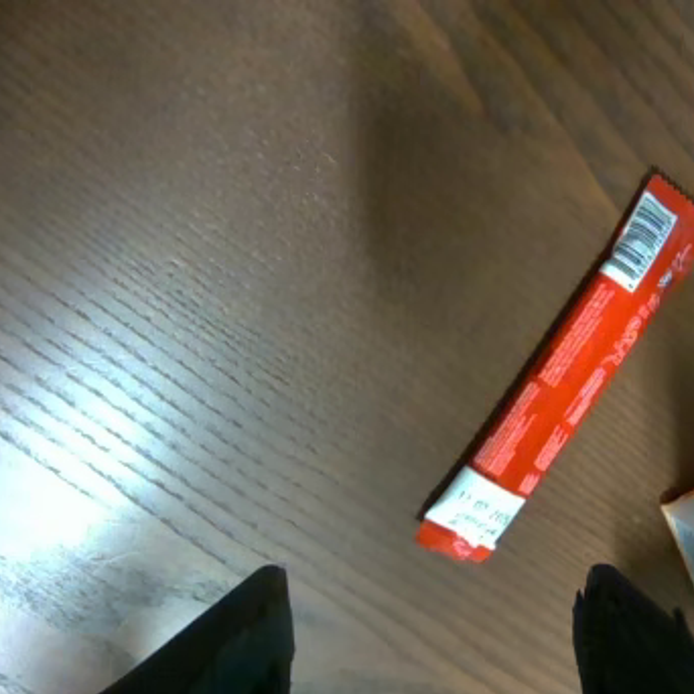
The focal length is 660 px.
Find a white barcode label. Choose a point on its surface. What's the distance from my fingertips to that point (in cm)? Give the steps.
Where the fingertips would meet: pixel (418, 598), depth ≈ 9.5 cm
White barcode label: pixel (652, 222), depth ≈ 23.0 cm
Forward = object depth − fingertip depth = 23.0 − 9.5 = 13.5 cm
Right of the fingertips ≈ 8.0 cm
Down from the fingertips ≈ -8.4 cm
Total distance = √(forward² + right² + down²) = √(13.5² + 8.0² + (-8.4)²) = 17.8 cm
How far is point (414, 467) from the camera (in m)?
0.24
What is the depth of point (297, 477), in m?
0.23
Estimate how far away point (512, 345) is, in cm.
23.9
